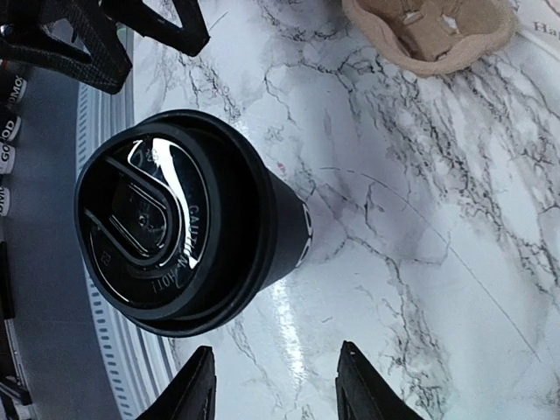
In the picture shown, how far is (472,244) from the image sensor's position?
161mm

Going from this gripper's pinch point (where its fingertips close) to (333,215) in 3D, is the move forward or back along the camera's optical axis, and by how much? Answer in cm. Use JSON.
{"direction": "forward", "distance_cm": 10.7}

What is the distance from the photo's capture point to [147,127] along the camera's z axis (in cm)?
9.7

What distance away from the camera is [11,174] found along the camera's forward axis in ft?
1.526

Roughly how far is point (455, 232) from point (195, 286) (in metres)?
0.160

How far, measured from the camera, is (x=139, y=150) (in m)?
0.099

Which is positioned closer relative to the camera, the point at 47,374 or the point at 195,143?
the point at 195,143

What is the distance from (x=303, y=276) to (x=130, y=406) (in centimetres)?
26.6

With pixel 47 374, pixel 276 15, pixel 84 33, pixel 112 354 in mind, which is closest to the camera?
pixel 84 33

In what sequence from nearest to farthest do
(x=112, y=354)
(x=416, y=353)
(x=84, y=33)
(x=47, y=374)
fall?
1. (x=84, y=33)
2. (x=416, y=353)
3. (x=112, y=354)
4. (x=47, y=374)

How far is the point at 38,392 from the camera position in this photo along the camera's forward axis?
1.255 feet

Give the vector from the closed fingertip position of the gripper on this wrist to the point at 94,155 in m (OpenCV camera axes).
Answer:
(-0.071, -0.072, 0.008)

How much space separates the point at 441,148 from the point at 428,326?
117 mm

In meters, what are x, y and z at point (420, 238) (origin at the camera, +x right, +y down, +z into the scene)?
(0.094, 0.019, 0.176)

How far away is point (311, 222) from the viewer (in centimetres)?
20.5

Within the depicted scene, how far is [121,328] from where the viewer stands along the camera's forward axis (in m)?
0.279

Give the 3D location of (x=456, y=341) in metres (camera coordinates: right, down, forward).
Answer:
(0.119, 0.087, 0.158)

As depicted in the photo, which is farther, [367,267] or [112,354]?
[112,354]

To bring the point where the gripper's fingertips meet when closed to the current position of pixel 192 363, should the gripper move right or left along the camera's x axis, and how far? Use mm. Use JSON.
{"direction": "left", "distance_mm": 25}

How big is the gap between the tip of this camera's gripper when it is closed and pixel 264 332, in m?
0.124

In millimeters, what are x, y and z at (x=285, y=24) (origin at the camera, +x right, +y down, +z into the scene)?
(11, -160, 231)

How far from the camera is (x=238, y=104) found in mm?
240

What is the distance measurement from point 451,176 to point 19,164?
2.228 feet

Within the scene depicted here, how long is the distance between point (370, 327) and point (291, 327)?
0.056m

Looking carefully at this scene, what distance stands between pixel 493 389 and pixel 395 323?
9.3 cm

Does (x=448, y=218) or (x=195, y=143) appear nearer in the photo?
(x=195, y=143)

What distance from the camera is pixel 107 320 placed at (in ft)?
0.950
